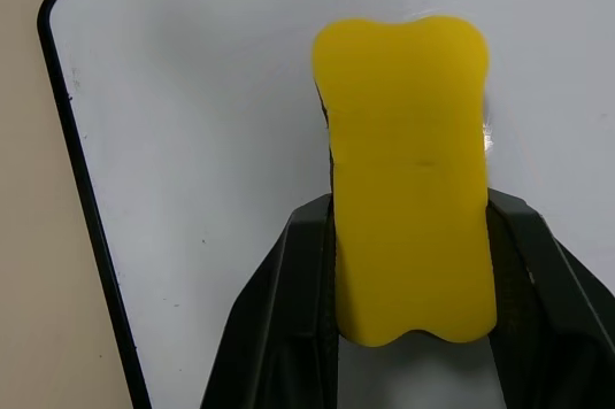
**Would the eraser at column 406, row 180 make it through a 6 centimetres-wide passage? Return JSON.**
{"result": true}

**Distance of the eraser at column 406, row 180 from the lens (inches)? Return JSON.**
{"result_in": 3.3}

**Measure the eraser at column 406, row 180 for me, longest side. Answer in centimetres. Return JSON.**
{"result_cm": 5.9}

